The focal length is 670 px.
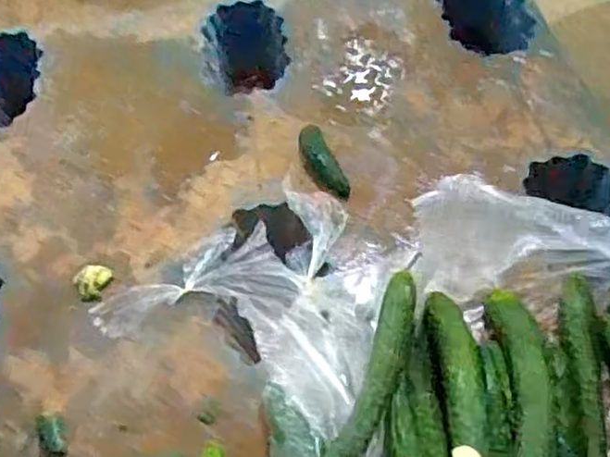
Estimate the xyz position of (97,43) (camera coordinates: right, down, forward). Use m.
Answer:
(-0.352, -0.316, 1.158)

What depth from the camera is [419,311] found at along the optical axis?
0.708 m

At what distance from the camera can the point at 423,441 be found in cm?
63.2

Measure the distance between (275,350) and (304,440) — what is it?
10.2 cm

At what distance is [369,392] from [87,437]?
0.324 m

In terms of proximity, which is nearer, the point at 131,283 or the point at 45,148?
the point at 131,283

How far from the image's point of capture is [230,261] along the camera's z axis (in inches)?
32.21

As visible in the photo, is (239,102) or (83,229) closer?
(83,229)

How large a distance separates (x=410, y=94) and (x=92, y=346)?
22.59 inches

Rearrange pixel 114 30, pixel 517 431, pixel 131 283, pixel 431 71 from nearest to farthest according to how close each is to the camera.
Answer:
pixel 517 431
pixel 131 283
pixel 431 71
pixel 114 30

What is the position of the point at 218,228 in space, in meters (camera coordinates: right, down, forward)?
(-0.113, 0.001, 0.884)

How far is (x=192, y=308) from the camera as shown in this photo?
81.2 centimetres

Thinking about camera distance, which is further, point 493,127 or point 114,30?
point 114,30

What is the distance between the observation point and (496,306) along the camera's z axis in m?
0.734

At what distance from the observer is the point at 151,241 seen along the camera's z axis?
35.43 inches

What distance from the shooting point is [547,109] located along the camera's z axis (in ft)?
3.177

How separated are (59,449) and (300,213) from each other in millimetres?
394

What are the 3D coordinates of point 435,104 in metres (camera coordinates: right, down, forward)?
(0.196, -0.186, 0.998)

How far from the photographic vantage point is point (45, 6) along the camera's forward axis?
5.189 ft

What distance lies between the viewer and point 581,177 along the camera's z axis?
891 millimetres

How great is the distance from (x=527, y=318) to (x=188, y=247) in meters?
0.429

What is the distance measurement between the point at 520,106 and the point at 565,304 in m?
0.364

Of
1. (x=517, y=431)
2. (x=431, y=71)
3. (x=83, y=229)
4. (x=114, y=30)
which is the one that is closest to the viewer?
(x=517, y=431)
